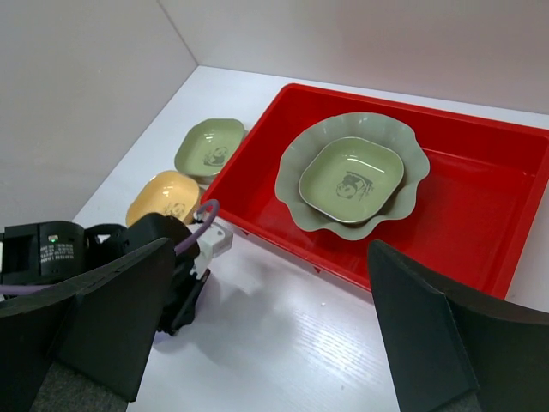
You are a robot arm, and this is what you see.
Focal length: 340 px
What is the distance that the fingertips are from the green dish near (353, 176) (mm)?
425
